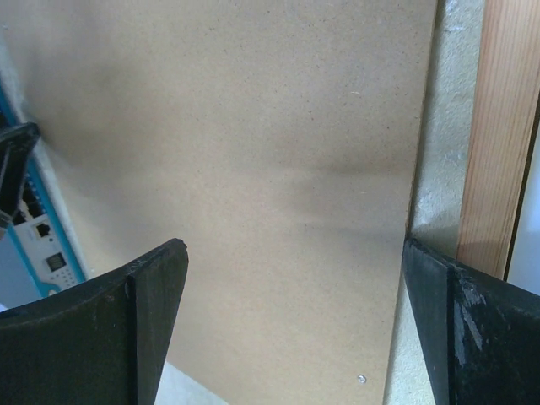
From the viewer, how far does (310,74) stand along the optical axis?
0.14 metres

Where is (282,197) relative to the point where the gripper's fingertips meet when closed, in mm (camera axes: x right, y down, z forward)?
(-4, -20, 30)

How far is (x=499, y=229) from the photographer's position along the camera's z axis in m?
0.12

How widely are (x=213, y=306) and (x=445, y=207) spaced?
184 mm

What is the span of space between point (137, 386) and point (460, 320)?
9.1 centimetres

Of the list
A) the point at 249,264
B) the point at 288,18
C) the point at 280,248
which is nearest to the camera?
the point at 288,18

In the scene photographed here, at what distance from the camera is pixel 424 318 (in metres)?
0.12

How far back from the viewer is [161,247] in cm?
13.2

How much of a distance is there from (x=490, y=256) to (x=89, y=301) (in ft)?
0.42

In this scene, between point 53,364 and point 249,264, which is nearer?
point 53,364

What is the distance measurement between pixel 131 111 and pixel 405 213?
17.0cm

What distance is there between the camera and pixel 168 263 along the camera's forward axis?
0.427ft

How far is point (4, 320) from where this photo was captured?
0.07m

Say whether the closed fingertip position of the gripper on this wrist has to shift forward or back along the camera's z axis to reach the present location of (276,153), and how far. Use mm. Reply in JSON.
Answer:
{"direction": "forward", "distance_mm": 21}

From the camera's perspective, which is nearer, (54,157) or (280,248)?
(280,248)

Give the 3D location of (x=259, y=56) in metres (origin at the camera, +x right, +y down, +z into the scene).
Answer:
(-0.004, -0.061, 0.155)

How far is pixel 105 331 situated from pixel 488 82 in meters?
0.13

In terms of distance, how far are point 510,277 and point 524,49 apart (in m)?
0.08

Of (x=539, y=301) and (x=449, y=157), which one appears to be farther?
(x=449, y=157)

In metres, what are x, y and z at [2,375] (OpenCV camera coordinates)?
(-0.042, 0.027, 0.060)

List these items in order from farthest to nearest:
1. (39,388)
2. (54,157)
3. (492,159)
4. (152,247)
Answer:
(54,157) → (152,247) → (492,159) → (39,388)

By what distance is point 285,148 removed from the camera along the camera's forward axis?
0.544ft

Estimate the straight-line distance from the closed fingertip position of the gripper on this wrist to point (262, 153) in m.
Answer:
0.05

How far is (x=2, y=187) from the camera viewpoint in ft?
0.92

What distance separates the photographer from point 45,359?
0.07m

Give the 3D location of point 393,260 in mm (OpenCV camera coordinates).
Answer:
(53, 25, 154)

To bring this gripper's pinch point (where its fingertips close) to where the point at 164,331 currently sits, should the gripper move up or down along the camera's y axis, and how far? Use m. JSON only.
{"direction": "down", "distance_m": 0.026}
